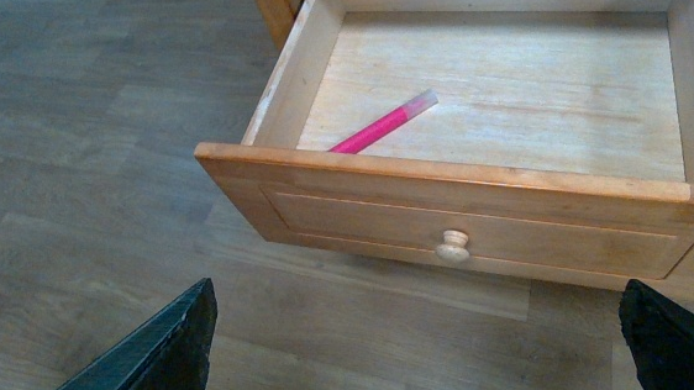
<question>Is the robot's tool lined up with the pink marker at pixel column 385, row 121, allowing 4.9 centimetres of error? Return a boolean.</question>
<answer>False</answer>
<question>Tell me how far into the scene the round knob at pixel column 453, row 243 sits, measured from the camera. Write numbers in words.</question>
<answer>Thirty-six centimetres.</answer>
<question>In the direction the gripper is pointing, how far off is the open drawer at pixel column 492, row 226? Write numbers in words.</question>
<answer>Twenty centimetres.</answer>
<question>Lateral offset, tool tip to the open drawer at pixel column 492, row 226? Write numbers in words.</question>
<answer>Seven centimetres to the right.</answer>
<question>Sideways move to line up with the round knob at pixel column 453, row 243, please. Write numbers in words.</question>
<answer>Five centimetres to the right.</answer>
